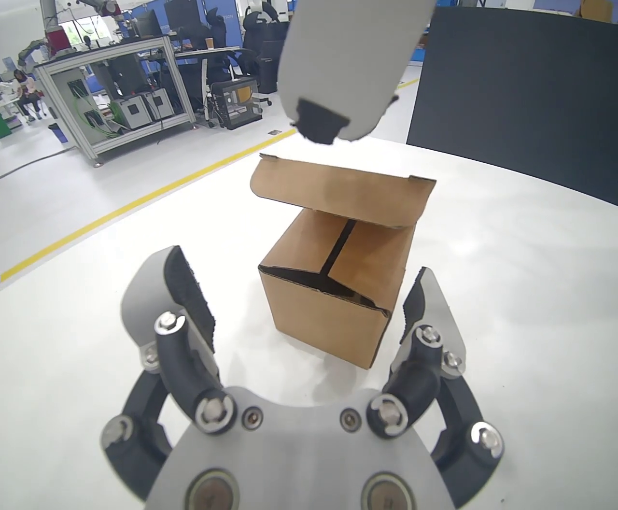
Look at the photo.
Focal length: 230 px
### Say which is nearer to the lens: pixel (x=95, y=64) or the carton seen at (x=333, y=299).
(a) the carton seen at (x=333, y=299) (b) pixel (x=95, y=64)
a

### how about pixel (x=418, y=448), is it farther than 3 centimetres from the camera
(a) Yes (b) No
a

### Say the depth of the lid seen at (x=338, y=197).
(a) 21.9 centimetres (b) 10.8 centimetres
b

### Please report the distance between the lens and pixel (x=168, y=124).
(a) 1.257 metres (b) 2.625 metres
b

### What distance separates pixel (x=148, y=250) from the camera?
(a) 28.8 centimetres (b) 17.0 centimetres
a

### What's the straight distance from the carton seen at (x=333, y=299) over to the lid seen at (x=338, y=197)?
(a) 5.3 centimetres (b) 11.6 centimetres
a

